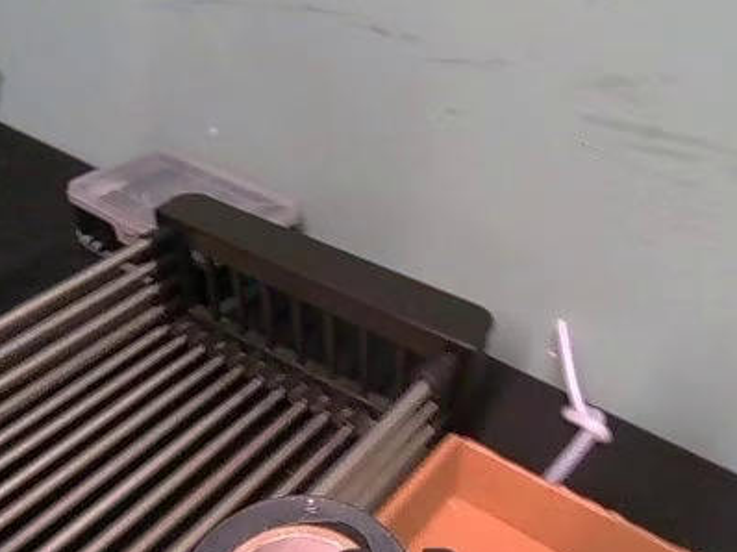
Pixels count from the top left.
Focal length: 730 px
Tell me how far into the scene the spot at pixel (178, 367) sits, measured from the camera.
approx. 42.3 centimeters

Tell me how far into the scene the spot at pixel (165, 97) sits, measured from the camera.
approx. 56.7 centimeters

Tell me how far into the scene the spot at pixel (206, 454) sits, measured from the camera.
approx. 36.6 centimeters

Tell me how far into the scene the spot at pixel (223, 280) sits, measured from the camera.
approx. 44.3 centimeters

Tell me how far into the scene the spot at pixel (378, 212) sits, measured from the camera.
approx. 47.5 centimeters

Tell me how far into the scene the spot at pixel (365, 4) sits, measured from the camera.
approx. 41.3 centimeters

